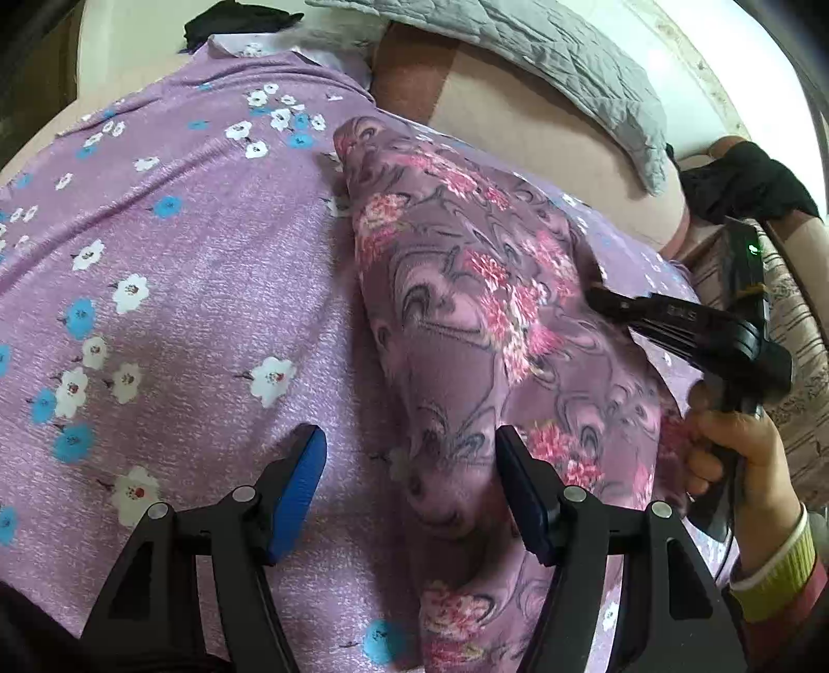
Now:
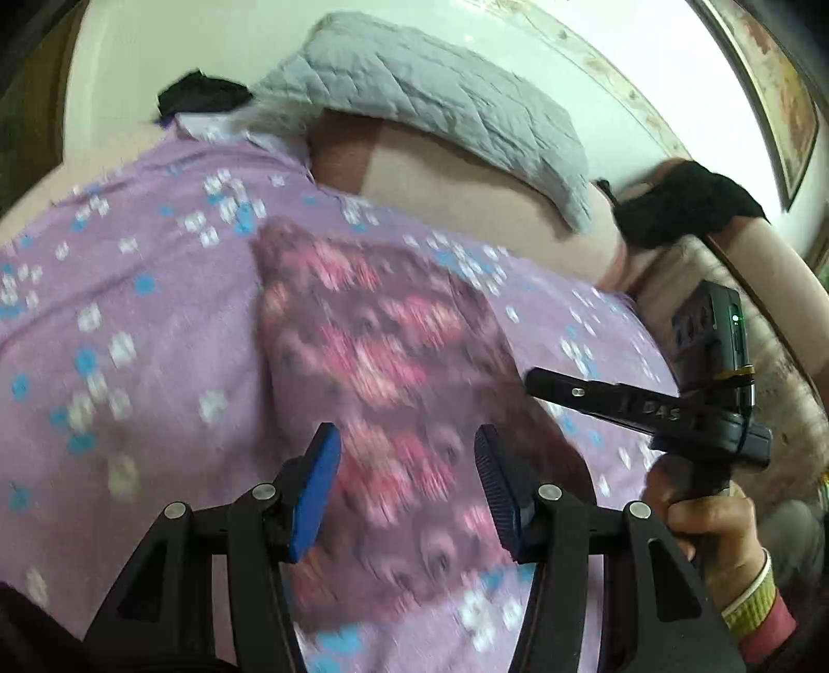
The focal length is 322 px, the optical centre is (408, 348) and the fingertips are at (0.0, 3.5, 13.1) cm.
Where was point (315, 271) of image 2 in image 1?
[433, 174]
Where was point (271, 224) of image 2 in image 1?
[351, 124]
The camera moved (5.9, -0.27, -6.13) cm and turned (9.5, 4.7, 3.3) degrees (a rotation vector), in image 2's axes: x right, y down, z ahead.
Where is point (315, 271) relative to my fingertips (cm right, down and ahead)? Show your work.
Match in image 1: (433, 174)
Lens distortion: too large to triangulate
Estimated depth ≈ 22.1 cm
Right of the camera ≈ -6.8 cm
Down from the camera ≈ -5.5 cm
From the fingertips = (right, down, depth) − fingertips = (-6.8, -5.5, 22.1) − (0.0, 3.5, 13.1) = (-6.8, -9.0, 9.0) cm
If I closed now, would that point be between the fingertips? no
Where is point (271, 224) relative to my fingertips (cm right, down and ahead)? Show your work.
Match in image 1: (351, 124)
Lens distortion: too large to triangulate
Estimated depth ≈ 26.3 cm
Right of the camera ≈ -12.7 cm
Down from the camera ≈ -11.4 cm
From the fingertips = (right, down, depth) − fingertips = (-12.7, -11.4, 26.3) − (0.0, 3.5, 13.1) = (-12.7, -14.9, 13.2) cm
If I closed now, would that point be between the fingertips? no
